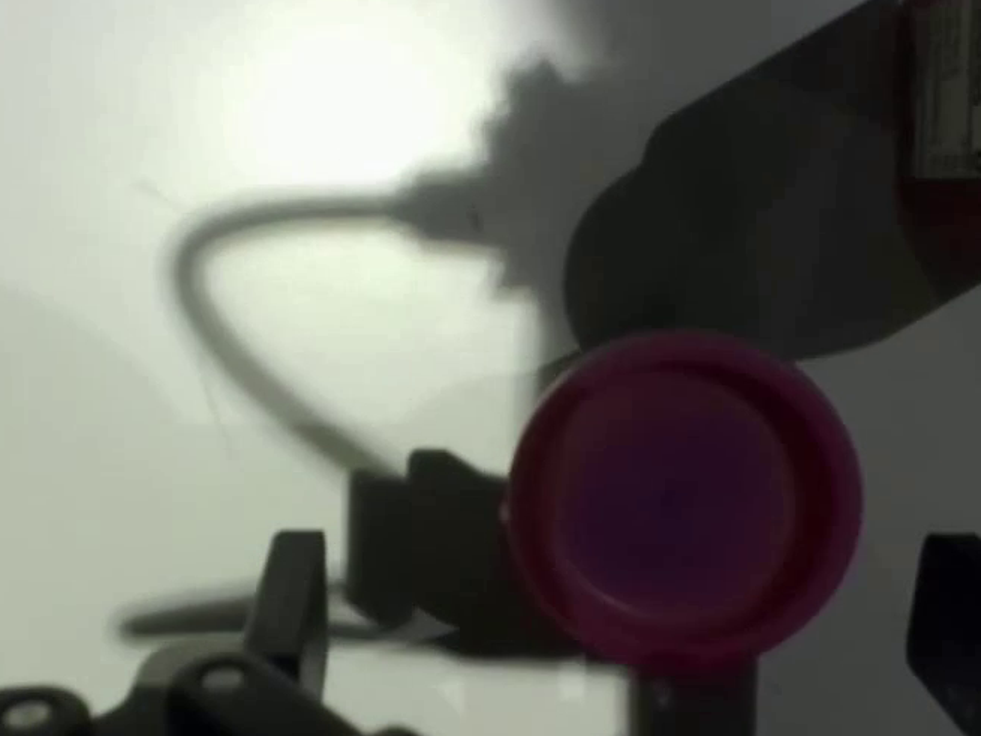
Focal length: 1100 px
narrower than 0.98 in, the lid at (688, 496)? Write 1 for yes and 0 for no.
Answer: 0
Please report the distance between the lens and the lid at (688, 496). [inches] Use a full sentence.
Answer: From the viewpoint of this photo, the lid at (688, 496) is 6.3 in away.
